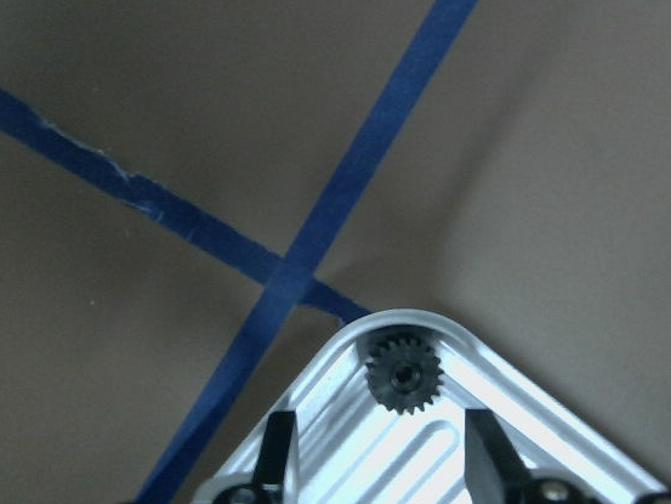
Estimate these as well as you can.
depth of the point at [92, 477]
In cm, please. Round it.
18 centimetres.
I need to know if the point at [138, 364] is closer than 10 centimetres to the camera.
No.
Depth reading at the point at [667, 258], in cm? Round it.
17 centimetres.
